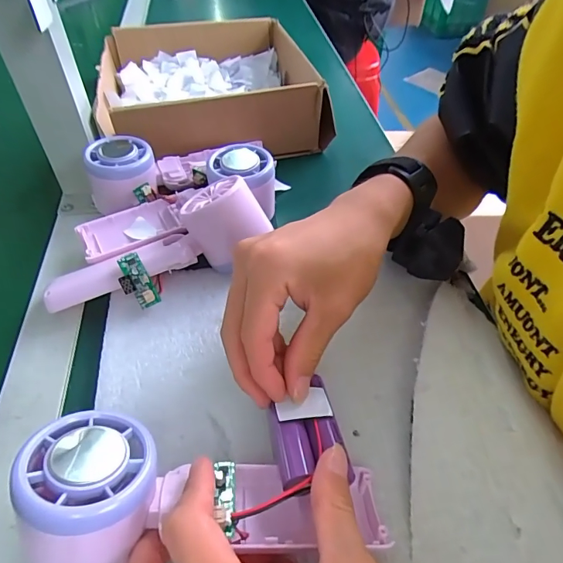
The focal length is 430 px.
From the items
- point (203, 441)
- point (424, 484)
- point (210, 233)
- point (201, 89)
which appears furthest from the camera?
point (201, 89)

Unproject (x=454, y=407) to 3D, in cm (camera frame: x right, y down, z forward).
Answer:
(9.7, 7.1, 24.1)

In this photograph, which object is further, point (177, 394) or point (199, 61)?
point (199, 61)

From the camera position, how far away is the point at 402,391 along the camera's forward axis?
0.875 ft

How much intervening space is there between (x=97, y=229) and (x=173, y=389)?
0.521ft

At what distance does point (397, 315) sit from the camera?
314 millimetres

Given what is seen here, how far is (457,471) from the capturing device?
0.717 ft

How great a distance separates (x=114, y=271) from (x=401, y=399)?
209 mm

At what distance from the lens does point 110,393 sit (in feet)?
0.868

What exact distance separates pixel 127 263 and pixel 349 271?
157 mm

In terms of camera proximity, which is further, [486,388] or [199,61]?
[199,61]

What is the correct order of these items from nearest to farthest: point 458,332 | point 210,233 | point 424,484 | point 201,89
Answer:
point 424,484 < point 458,332 < point 210,233 < point 201,89

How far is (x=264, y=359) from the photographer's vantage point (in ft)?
0.738

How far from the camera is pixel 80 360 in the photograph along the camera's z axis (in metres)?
0.285

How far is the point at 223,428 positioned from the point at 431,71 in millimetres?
2617

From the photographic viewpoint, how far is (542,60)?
0.783 ft

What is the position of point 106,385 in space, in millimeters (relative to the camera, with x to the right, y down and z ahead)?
(-109, 65, 268)

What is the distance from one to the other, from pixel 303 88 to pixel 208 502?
0.364 metres

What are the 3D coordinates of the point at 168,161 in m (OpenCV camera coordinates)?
(-0.103, -0.110, 0.392)

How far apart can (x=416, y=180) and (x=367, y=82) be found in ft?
4.039

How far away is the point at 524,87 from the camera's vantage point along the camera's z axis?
247 mm

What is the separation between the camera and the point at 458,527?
0.688 ft

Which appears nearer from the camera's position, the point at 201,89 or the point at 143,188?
the point at 143,188
